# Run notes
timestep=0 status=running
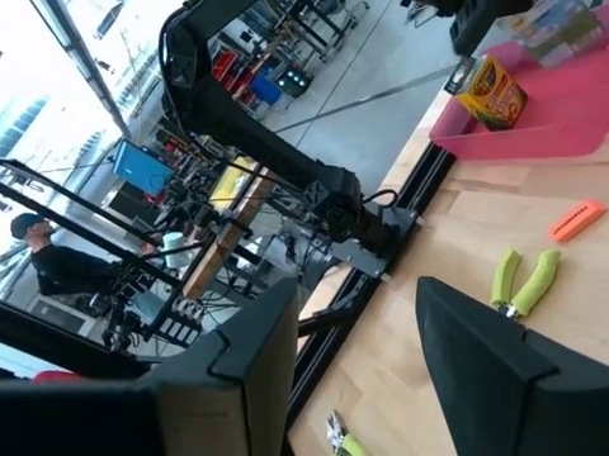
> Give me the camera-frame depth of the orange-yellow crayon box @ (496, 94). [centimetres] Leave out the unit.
58
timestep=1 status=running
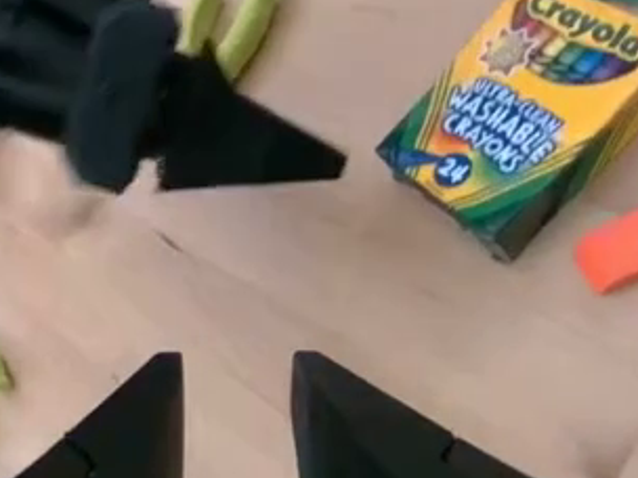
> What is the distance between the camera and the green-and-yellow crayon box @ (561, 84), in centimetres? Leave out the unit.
29
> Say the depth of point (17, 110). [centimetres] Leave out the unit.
24
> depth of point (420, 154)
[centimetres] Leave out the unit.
31
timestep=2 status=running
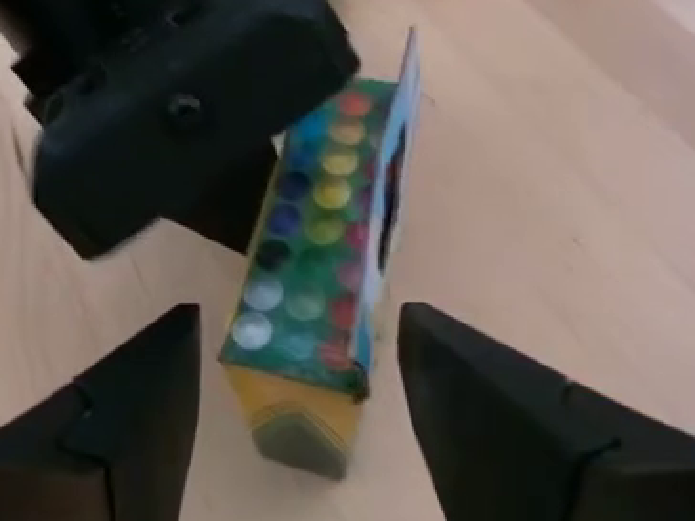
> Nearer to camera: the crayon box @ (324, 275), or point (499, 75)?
crayon box @ (324, 275)
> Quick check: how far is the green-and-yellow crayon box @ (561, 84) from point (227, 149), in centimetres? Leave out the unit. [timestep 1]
13
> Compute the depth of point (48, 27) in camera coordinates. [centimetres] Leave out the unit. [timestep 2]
13
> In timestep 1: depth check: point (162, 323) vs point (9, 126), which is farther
point (162, 323)
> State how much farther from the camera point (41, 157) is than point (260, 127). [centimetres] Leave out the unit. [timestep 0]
375
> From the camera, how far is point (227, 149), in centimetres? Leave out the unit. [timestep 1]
27
